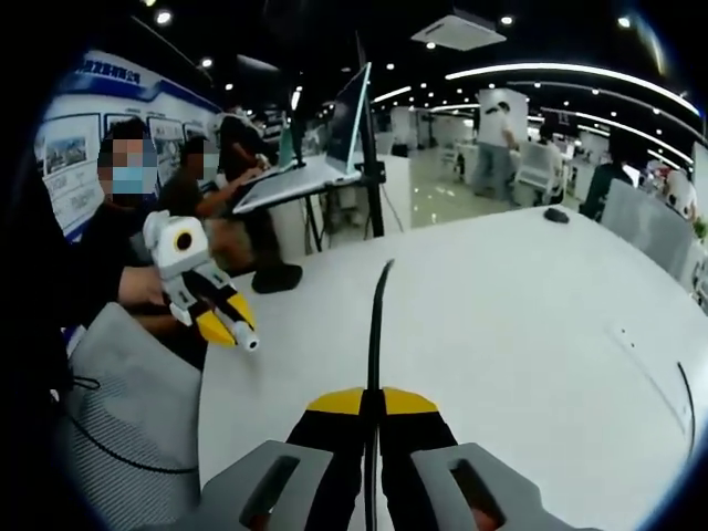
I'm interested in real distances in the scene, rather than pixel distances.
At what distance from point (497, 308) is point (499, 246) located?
0.682 ft

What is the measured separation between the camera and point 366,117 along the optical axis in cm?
46.9

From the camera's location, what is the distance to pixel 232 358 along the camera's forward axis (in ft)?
0.89

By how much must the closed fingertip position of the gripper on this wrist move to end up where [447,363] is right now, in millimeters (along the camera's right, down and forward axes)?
(93, 39, 115)

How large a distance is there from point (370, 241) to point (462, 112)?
213.28 inches

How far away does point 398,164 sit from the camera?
1.83 meters

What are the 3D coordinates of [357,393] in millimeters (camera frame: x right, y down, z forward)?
(-2, 54, 97)

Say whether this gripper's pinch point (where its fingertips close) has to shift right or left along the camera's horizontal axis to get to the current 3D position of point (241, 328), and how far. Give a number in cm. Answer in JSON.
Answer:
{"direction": "left", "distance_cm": 12.1}

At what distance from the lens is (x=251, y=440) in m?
0.18

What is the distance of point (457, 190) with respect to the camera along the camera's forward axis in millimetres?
3433

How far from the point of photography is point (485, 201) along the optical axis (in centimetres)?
297.8

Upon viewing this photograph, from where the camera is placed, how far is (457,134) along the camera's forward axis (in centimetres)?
430.3

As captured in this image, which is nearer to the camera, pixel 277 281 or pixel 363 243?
pixel 277 281

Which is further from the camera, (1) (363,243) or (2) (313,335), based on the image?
(1) (363,243)

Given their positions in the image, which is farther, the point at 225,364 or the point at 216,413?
the point at 225,364

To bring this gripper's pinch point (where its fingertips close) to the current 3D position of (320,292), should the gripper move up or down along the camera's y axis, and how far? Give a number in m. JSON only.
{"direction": "up", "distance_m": 0.032}

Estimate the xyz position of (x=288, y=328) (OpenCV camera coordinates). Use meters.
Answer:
(-0.105, 0.077, 0.318)

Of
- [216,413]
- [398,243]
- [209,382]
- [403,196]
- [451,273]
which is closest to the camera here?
[216,413]

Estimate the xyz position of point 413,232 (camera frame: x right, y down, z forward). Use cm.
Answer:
(11.9, -9.6, 53.0)

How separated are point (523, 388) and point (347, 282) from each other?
30.8 cm

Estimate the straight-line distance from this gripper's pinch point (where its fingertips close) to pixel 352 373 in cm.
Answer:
13.2

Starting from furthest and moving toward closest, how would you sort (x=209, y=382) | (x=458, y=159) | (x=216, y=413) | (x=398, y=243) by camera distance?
(x=458, y=159) → (x=398, y=243) → (x=209, y=382) → (x=216, y=413)

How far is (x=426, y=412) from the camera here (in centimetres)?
7.8

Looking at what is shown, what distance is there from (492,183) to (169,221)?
365.1 cm

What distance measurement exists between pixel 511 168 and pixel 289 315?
344.4 cm

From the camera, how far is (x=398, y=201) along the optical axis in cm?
200.6

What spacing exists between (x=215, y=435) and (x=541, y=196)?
3.29 metres
